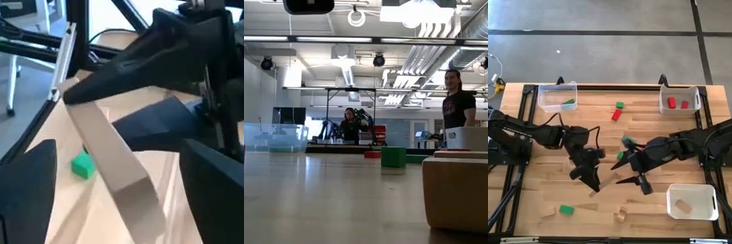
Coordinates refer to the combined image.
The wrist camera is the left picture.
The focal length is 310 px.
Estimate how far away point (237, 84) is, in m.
0.155
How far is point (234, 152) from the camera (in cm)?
16.7
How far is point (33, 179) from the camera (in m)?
0.077
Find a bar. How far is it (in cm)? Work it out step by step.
Position in the image: (130, 189)
Opposite edges: (102, 176), (137, 158)
Size in pixels = √((137 - 102)² + (176 - 158)²) = 39 px
Real size ≈ 1.6 cm
Depth = focal length · real size / size in pixels = 310 · 1.6 / 39 = 12.7 cm
